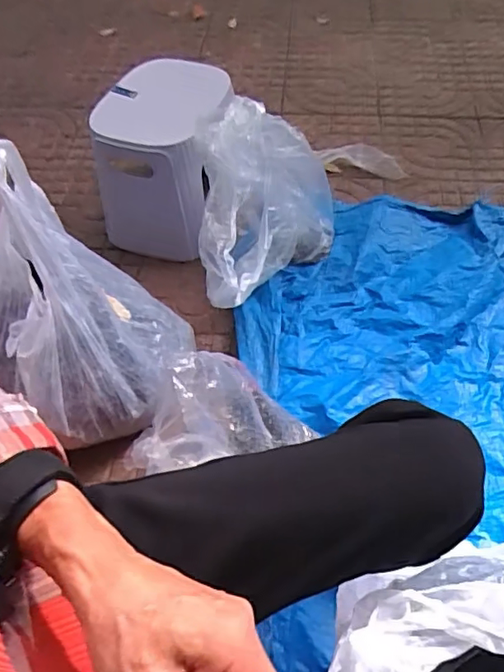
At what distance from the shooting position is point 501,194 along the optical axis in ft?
4.04

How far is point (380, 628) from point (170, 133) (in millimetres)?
834

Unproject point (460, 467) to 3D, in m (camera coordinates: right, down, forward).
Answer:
(0.153, 0.095, 0.399)

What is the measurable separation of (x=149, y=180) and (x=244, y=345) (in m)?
0.34

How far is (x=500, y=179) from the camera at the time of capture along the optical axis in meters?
1.26

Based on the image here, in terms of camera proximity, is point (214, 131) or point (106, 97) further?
point (106, 97)

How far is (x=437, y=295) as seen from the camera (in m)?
1.03

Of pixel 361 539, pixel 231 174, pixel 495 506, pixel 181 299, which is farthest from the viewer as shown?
pixel 181 299

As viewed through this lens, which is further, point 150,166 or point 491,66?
point 491,66

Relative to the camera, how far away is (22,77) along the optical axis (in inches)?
63.16

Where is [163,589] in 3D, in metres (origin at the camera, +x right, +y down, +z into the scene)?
(-0.042, 0.123, 0.278)

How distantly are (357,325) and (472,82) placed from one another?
35.50 inches

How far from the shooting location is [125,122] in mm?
1003

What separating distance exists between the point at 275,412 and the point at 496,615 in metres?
0.45

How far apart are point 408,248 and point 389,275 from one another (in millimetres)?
92

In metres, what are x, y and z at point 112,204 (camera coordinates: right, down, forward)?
(-0.268, -0.257, 1.134)

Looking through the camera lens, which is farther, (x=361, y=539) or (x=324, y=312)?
(x=324, y=312)

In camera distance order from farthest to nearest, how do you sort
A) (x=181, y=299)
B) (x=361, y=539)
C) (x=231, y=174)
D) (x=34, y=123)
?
(x=34, y=123) → (x=181, y=299) → (x=231, y=174) → (x=361, y=539)

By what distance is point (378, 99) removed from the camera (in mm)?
1424

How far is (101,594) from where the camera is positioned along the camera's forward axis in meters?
0.27

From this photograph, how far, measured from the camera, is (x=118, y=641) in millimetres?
261

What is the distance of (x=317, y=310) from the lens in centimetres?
104.7

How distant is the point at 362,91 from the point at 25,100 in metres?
0.88
